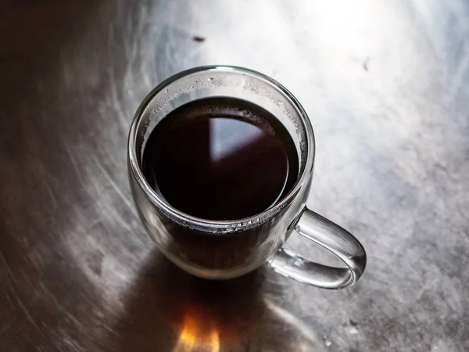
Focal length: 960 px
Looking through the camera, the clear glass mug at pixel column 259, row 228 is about 43 centimeters away.
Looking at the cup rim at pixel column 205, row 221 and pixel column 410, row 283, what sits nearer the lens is the cup rim at pixel column 205, row 221.
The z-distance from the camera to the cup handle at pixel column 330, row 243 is 44 centimeters.
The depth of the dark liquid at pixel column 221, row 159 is 46 centimeters.
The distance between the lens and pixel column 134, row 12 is 58 centimeters.
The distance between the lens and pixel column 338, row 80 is 56 centimeters.
